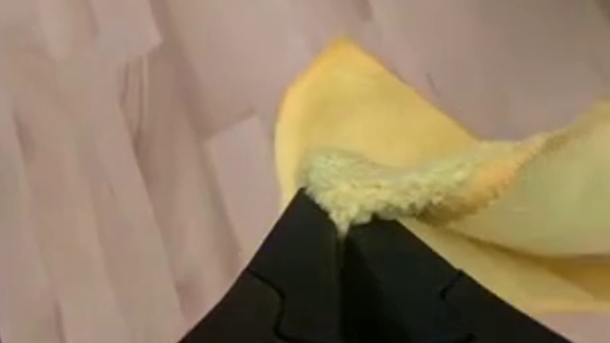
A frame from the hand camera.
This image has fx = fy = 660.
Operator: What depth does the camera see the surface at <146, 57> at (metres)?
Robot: 0.453
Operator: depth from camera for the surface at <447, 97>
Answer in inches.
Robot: 14.8
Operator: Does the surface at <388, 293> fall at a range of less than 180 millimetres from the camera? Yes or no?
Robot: Yes.
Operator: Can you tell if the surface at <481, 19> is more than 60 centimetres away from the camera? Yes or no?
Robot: No.
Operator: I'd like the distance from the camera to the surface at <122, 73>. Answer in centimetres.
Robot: 45.9
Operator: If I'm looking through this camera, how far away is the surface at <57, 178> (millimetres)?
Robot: 469
